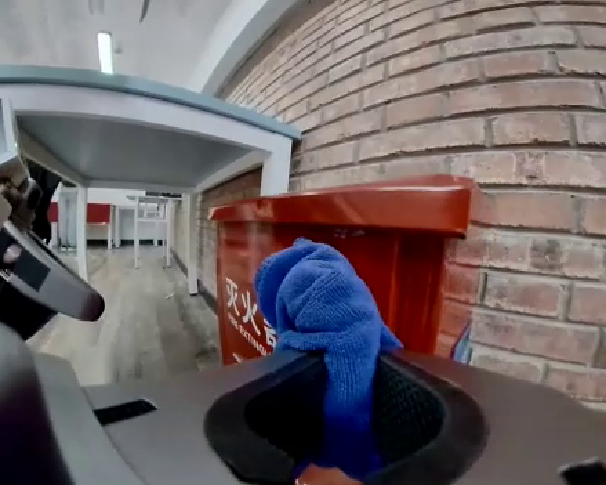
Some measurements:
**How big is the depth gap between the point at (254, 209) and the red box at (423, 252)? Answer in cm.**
9.7

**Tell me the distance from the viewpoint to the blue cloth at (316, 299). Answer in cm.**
9.1

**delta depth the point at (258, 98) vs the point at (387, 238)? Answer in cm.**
69.5

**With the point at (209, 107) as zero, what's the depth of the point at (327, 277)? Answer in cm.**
-28.9

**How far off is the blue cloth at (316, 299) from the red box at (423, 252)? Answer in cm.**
5.9

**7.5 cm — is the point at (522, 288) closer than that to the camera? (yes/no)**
No.

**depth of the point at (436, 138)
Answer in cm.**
27.0

